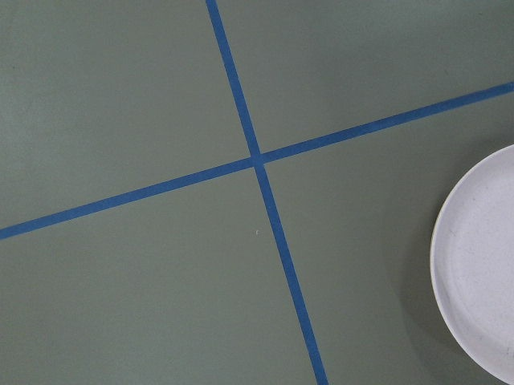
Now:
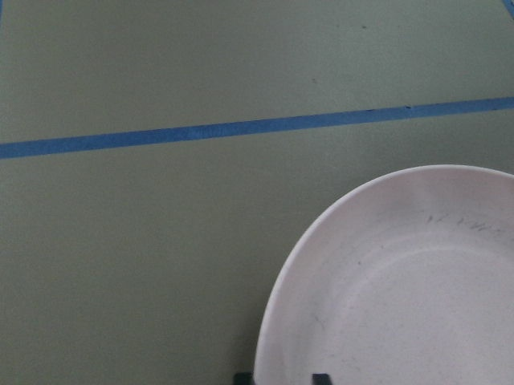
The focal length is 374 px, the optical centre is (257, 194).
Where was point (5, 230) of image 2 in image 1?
[288, 202]
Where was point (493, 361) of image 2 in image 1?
out of view
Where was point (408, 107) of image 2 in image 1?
[513, 82]
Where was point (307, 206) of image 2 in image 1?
[449, 165]
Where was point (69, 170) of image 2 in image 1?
[309, 162]
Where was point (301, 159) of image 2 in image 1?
[442, 134]
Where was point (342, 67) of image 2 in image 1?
[465, 56]
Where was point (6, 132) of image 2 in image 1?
[267, 144]
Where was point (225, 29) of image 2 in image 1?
[379, 38]
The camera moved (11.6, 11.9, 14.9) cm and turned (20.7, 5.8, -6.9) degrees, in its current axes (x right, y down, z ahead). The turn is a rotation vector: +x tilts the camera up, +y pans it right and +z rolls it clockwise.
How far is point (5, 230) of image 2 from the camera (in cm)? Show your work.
Same point in image 1: (288, 202)
Lens distortion: small
With the camera's turn undone = (288, 202) rotated by (-20.7, -5.8, 6.9) degrees = (241, 346)
Disparity in x = 241 − 5 = 236 px
Pixels from centre = 241 − 257 = -16 px
Depth = (focal length × move right − pixels from centre × move ahead) ÷ disparity = (374 × 11.6 − (-16) × 14.9) ÷ 236 = (4338.4 − (-238.4)) ÷ 236 = 4576.8 ÷ 236 = 19.4 cm
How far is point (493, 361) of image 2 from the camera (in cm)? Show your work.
Same point in image 1: out of view, so can't triangulate
Estimated depth ≈ 18.9 cm
